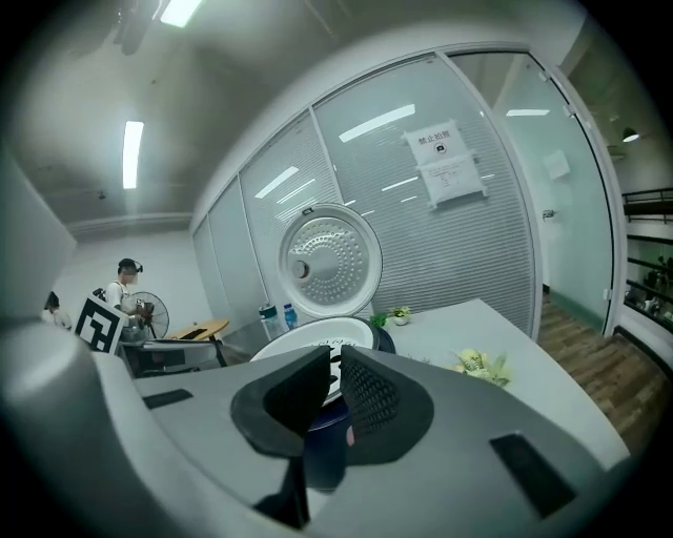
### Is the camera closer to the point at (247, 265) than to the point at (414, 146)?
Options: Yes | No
No

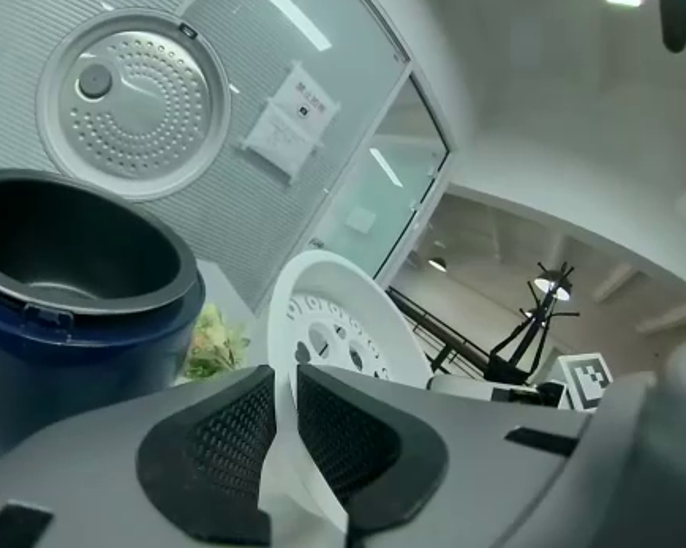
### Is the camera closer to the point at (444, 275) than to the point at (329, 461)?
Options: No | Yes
No

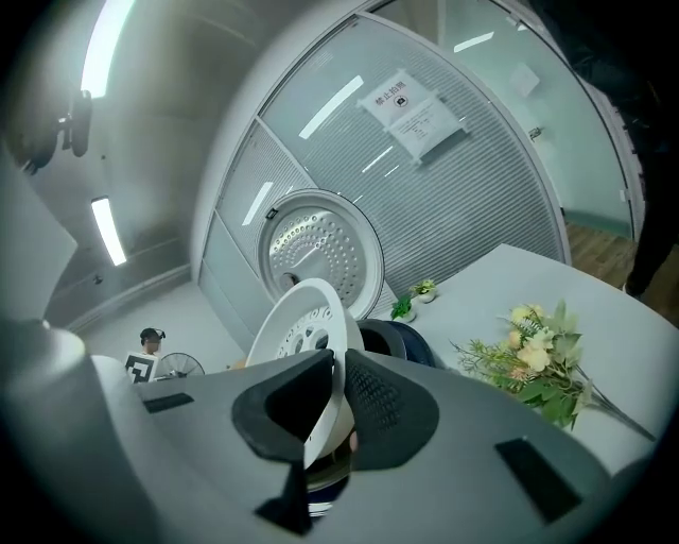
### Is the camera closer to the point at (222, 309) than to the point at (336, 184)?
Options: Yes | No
No

